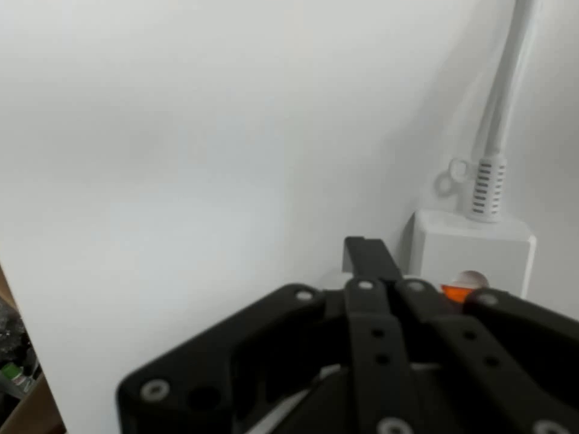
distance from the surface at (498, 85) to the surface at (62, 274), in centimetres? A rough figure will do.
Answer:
28 centimetres.
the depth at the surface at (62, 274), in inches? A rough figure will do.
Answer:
12 inches.
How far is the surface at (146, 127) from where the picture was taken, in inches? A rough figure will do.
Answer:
10 inches.
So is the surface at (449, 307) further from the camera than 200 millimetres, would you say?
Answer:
No.
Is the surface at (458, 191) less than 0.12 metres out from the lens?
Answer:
No.
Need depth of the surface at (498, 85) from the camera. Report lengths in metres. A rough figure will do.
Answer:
0.21 metres.
